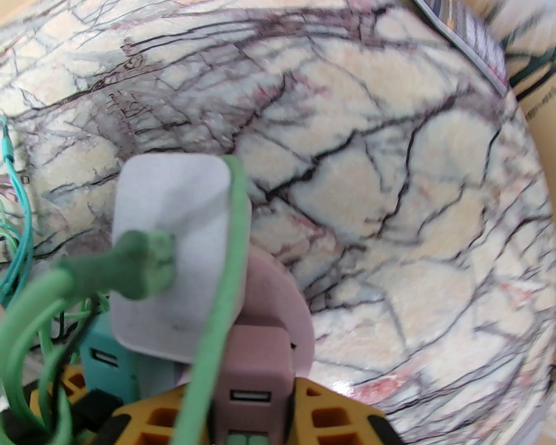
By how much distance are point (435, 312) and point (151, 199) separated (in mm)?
196

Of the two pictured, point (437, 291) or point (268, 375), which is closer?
point (268, 375)

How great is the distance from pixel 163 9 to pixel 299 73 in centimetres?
14.1

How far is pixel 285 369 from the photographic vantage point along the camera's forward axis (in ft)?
0.247

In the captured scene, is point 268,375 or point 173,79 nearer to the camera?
point 268,375

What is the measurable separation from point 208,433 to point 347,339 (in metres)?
0.119

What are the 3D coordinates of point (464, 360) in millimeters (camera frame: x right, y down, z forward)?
(172, 109, 163)

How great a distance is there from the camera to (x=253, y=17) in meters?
0.196

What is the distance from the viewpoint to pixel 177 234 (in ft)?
0.228

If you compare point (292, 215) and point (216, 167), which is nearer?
point (216, 167)

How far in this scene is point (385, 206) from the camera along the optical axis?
0.579 feet

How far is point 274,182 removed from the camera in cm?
17.5

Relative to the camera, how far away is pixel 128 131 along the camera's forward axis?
0.580 feet

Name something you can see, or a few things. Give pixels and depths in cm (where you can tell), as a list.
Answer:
- green cable [86,278]
- white plug [174,260]
- pink socket block [258,352]: 8.2 cm
- teal block [104,360]: 8.5 cm

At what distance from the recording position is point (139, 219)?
2.78 inches

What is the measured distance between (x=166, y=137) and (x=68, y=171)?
0.247 ft

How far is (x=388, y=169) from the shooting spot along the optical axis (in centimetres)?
18.0

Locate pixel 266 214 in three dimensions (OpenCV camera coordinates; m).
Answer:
(0.009, -0.006, 0.172)
